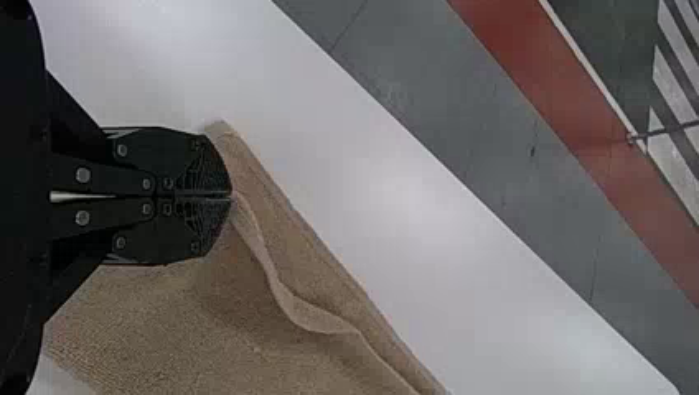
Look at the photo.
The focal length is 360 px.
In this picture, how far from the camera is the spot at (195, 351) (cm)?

Maybe 23.8 cm.

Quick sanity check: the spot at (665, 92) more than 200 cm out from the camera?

Yes.

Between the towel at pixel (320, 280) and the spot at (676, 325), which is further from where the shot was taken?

The spot at (676, 325).

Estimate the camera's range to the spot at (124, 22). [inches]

It's roughly 10.2 in from the lens.

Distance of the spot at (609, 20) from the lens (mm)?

3067 mm or so.

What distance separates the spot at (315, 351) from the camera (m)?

The spot at (315, 351) sits about 0.284 m away.

